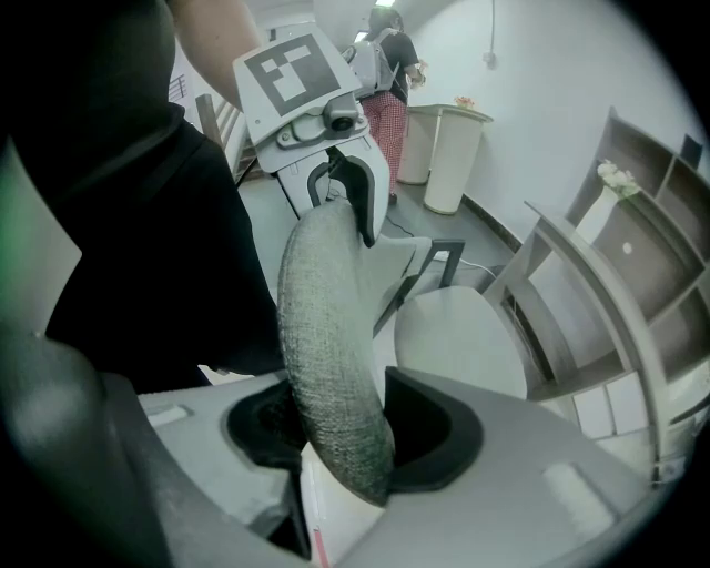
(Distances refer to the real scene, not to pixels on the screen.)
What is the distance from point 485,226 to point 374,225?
1431 mm

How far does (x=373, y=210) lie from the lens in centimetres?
16.5

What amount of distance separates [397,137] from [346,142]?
1.047m

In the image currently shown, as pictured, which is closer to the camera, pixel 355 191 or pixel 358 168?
pixel 358 168

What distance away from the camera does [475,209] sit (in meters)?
1.209

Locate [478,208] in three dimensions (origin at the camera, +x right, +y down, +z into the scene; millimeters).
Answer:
(1054, -640, 1174)

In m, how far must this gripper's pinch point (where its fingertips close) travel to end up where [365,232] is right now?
0.129

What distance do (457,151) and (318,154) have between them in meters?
1.265

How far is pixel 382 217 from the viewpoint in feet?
0.562

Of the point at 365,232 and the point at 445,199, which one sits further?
the point at 445,199

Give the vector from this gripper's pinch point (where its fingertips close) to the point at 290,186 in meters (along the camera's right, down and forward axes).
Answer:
(-0.053, -0.141, 0.030)

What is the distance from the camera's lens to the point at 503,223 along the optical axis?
0.974 meters

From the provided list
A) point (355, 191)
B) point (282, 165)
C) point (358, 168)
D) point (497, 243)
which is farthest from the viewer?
point (497, 243)

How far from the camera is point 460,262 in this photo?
868 mm

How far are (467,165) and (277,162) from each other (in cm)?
136.9

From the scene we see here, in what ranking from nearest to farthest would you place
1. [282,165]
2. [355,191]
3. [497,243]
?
[282,165] → [355,191] → [497,243]

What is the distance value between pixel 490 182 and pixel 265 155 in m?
1.593

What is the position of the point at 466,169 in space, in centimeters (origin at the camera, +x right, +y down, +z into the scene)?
(79.3, -81.2, 93.1)

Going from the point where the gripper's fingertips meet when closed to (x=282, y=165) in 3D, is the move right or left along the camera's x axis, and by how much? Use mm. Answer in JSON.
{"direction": "left", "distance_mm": 58}

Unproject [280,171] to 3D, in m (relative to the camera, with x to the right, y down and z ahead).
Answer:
(-0.069, -0.102, 0.129)

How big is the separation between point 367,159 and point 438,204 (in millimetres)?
1303

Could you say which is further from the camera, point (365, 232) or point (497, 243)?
point (497, 243)

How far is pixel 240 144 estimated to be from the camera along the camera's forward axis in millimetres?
1822

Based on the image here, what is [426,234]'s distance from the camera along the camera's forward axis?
101.9 centimetres

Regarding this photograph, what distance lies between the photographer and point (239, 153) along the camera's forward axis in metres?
1.894

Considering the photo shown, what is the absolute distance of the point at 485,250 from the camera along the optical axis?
936 millimetres
